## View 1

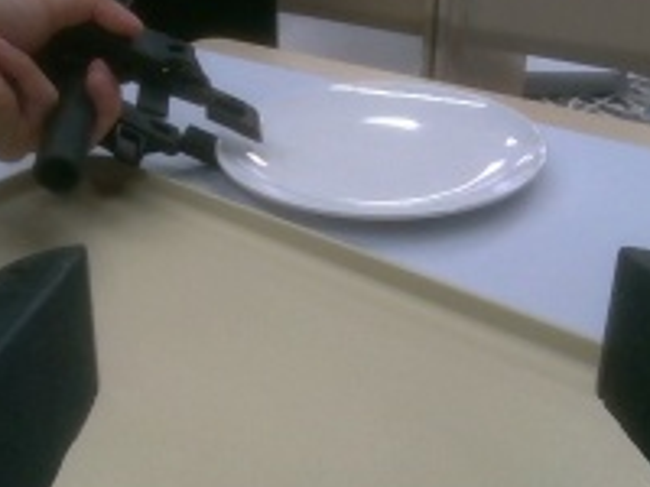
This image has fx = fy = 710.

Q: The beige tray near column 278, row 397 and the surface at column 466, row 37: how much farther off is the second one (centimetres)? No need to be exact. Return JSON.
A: {"estimate_cm": 94}
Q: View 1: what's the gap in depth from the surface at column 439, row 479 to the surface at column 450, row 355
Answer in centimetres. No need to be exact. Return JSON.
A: {"estimate_cm": 5}
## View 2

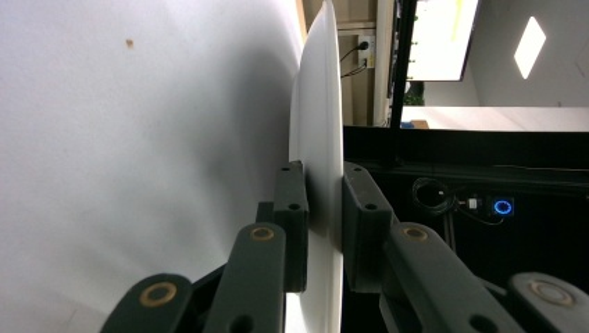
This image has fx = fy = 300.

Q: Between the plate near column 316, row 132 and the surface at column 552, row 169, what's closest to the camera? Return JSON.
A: {"estimate": "plate near column 316, row 132"}
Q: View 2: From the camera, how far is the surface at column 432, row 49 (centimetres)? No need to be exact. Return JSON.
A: {"estimate_cm": 150}
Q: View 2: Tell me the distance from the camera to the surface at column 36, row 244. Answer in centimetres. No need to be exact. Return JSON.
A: {"estimate_cm": 7}
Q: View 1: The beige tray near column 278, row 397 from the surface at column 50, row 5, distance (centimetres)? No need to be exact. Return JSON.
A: {"estimate_cm": 23}
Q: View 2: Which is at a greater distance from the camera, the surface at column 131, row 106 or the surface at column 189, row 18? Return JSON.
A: {"estimate": "surface at column 189, row 18"}
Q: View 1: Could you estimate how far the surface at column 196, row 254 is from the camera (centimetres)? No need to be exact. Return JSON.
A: {"estimate_cm": 36}
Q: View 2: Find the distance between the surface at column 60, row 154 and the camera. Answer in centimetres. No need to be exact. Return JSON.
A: {"estimate_cm": 7}
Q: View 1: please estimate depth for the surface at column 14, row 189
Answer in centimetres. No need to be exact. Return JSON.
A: {"estimate_cm": 41}
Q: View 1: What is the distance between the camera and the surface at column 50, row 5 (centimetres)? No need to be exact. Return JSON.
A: {"estimate_cm": 35}
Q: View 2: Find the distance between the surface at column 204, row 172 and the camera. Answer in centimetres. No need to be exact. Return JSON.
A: {"estimate_cm": 13}
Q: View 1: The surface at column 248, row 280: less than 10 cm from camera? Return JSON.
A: {"estimate": false}
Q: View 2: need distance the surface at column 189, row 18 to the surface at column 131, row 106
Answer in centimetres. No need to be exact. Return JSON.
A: {"estimate_cm": 5}
